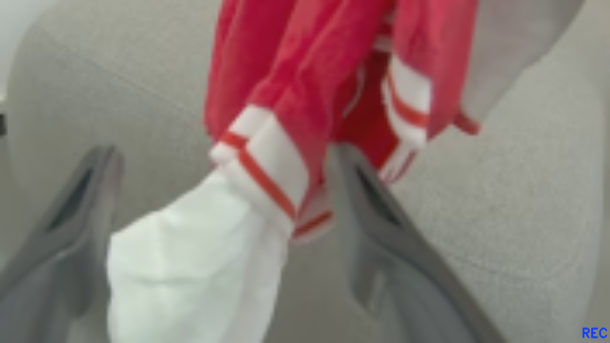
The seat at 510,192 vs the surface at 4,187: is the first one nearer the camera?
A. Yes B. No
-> A
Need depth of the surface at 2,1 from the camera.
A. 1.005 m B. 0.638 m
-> B
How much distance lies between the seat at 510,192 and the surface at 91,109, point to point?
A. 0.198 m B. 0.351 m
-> B
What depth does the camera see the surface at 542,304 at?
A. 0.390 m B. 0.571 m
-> A
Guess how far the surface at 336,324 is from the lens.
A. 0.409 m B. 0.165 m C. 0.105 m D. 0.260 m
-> A
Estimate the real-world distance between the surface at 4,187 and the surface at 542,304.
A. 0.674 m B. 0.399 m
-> A
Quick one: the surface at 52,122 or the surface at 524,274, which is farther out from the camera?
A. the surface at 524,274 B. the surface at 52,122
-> B
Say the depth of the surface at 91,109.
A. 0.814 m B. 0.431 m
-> B
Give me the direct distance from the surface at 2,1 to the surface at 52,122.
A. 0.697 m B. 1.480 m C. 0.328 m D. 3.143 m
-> C
